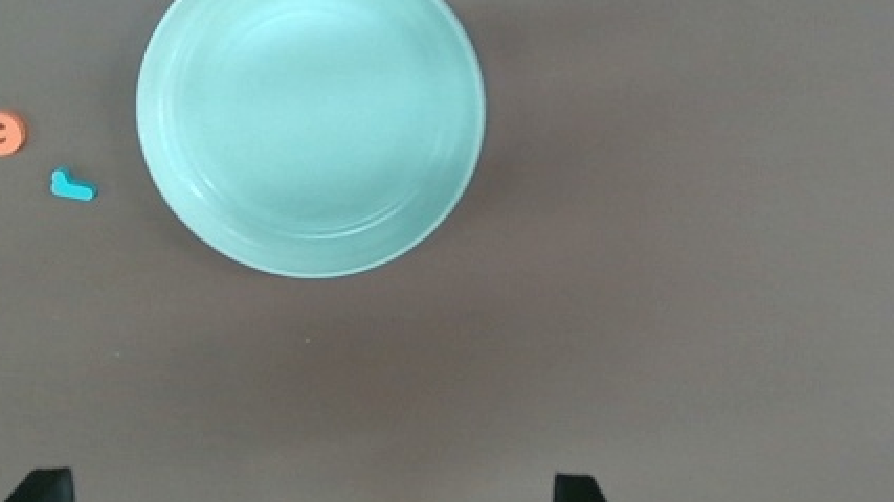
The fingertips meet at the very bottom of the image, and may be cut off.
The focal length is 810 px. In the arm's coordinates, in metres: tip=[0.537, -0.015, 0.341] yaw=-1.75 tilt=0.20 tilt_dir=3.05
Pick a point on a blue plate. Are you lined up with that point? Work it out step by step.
Blue plate: at (313, 103)
Spot straight below the gripper: (341, 125)
Gap right in the image ≈ -0.017 m
Gap up in the image ≈ 0.013 m
Image right, in the arm's axes = (cos(yaw), sin(yaw)) = (cos(-1.75), sin(-1.75)) = (-0.178, -0.984)
Image up, in the arm's axes = (-sin(yaw), cos(yaw)) = (0.984, -0.178)
Move = gap right × image right + gap up × image up = -0.017 × (-0.178, -0.984) + 0.013 × (0.984, -0.178) = (0.016, 0.014) m
Goal = tip + move = (0.537, -0.015) + (0.016, 0.014) = (0.553, -0.001) m
Length of the move = √(0.016² + 0.014²) = 0.021 m
Lined up (within 0.02 m)? 0.021 ≥ 0.02, so no
